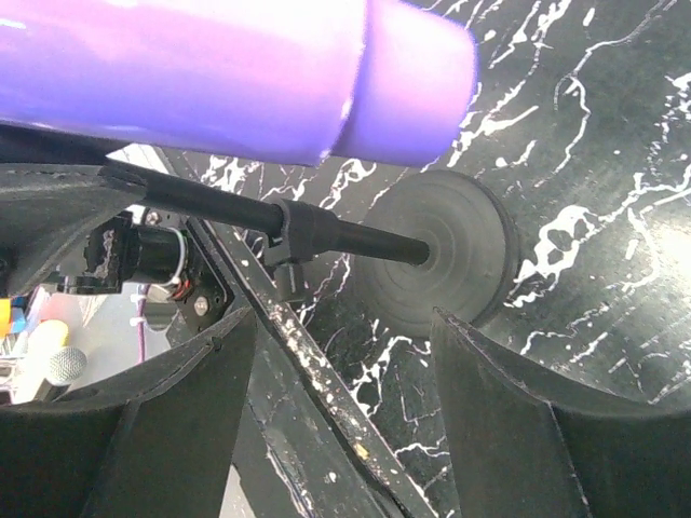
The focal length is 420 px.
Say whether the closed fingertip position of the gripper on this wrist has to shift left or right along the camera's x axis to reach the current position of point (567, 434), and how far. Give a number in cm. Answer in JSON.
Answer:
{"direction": "right", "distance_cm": 3.2}

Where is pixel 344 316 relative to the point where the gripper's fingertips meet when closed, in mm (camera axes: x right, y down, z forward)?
(1, 22, 185)

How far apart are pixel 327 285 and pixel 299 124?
289 mm

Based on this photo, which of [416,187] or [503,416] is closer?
[503,416]

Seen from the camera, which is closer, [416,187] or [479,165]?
[479,165]

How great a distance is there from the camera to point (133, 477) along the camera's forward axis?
6.6 centimetres

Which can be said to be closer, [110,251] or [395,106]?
[395,106]

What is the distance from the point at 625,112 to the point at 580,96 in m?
0.03

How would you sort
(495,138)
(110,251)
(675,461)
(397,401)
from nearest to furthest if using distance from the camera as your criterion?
(675,461)
(495,138)
(397,401)
(110,251)

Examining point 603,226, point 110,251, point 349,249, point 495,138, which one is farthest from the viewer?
point 110,251

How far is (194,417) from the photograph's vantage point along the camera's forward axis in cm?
9.2

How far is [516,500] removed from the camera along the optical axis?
76 mm

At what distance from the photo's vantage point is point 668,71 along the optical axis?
0.730 ft

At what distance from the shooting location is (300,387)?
0.36m

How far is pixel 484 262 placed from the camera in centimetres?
27.2

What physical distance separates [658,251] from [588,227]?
0.04 m

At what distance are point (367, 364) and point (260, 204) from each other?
0.19 metres

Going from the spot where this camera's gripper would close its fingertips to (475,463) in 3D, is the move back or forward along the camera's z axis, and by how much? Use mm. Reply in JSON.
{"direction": "back", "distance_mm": 50}

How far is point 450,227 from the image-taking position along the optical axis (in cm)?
28.8

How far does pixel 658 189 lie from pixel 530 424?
21.1cm

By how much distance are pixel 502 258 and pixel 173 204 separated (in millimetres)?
202

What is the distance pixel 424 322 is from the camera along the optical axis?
0.29 metres

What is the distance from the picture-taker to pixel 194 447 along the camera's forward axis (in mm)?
93

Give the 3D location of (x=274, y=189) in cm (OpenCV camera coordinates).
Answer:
(-6.7, -6.9, 39.7)

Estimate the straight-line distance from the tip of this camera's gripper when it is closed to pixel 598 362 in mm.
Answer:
163

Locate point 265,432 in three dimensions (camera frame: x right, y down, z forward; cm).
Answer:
(-7.2, 15.0, 37.6)

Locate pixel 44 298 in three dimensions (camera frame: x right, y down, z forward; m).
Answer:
(-0.517, 0.060, 0.718)
